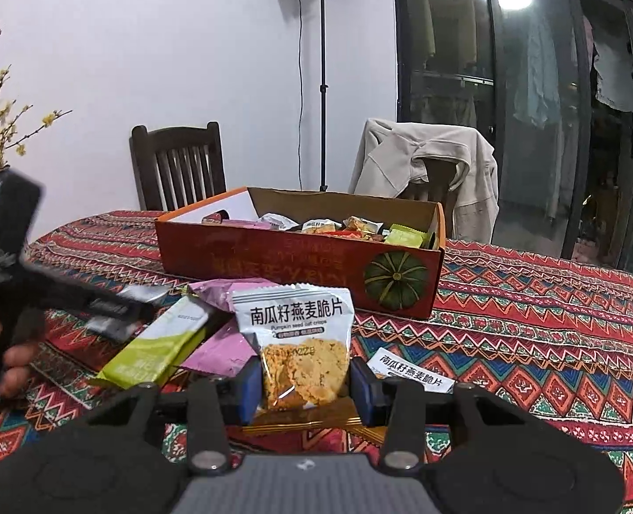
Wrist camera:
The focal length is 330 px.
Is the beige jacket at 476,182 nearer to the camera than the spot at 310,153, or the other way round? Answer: beige jacket at 476,182
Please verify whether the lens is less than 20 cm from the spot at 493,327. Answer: no
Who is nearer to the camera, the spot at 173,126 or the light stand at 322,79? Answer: spot at 173,126
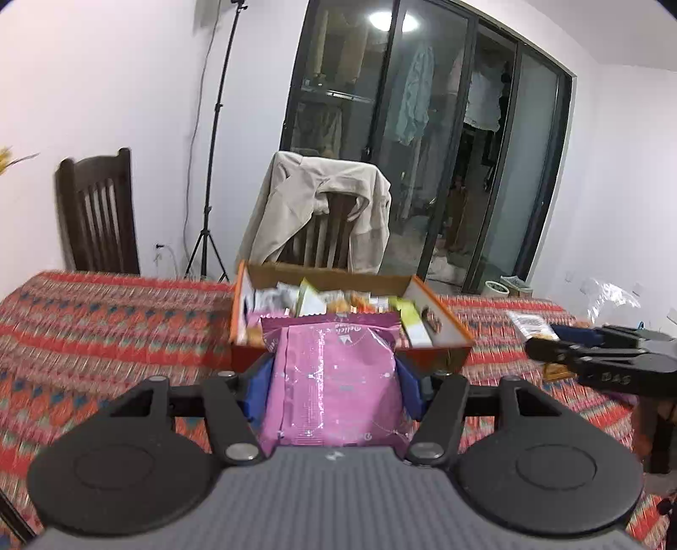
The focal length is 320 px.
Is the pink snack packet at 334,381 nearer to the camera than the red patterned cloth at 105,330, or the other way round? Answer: pink snack packet
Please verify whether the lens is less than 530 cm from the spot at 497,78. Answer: yes
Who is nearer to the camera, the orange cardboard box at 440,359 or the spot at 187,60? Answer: orange cardboard box at 440,359
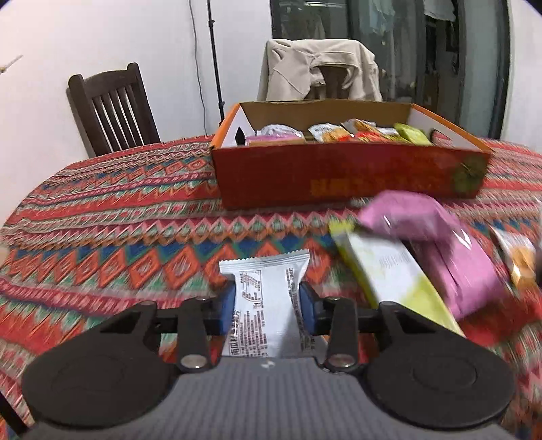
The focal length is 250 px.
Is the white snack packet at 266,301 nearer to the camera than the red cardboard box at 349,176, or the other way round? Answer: white snack packet
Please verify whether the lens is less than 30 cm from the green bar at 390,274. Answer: yes
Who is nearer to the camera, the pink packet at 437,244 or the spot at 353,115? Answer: pink packet at 437,244
